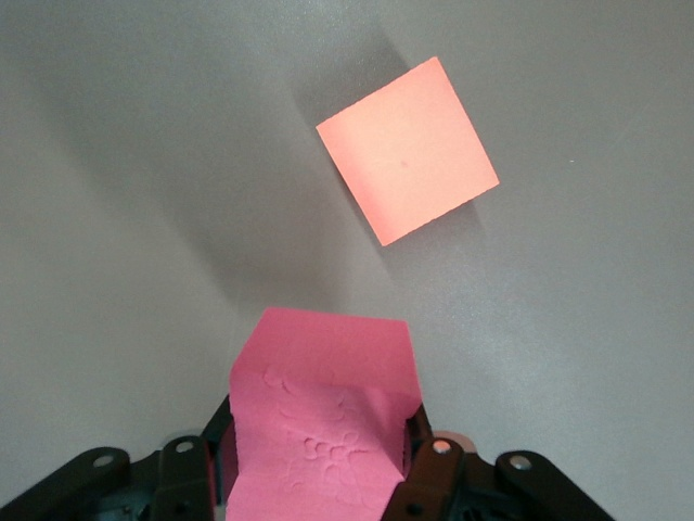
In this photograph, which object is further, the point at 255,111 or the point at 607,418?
the point at 607,418

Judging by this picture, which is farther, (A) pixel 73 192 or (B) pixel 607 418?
(B) pixel 607 418

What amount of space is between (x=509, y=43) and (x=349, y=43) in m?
0.087

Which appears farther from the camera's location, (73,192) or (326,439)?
(73,192)

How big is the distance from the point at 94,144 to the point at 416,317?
0.218 m

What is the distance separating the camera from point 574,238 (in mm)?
251

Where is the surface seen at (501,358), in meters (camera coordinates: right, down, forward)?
(0.098, 0.060, 0.270)

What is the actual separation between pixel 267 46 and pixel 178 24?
0.049 metres

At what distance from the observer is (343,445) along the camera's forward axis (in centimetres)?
13.5

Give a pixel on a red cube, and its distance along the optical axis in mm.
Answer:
[323,429], 135 mm

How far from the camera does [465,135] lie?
7.12 inches

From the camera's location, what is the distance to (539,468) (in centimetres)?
10.3

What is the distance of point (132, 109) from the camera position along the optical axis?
0.238 meters

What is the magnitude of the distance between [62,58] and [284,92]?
12.5 centimetres

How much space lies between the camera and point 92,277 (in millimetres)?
262

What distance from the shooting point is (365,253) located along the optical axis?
25.4 centimetres

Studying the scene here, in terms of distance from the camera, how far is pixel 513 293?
260 mm

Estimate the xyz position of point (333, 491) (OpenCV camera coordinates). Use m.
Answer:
(-0.006, 0.075, 0.139)
